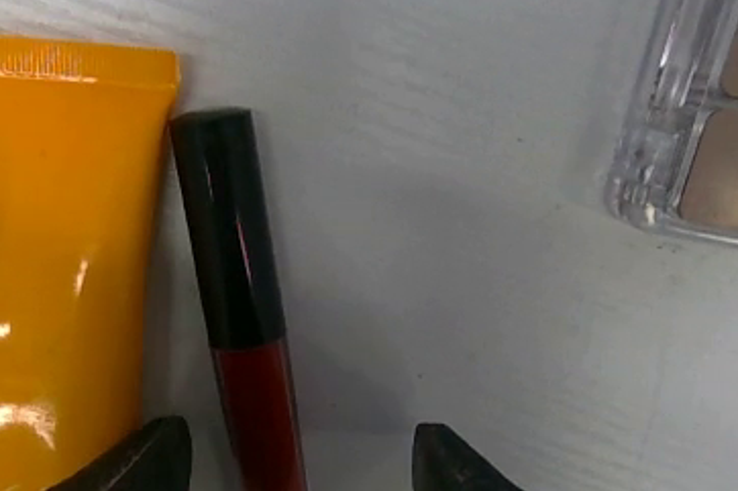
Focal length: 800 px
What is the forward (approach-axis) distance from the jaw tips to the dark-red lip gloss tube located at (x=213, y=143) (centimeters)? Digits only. 1.9
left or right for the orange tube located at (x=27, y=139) left
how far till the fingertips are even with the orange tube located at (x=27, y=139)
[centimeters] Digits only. 1.8
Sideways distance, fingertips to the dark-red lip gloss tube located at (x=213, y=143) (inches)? left 0.5
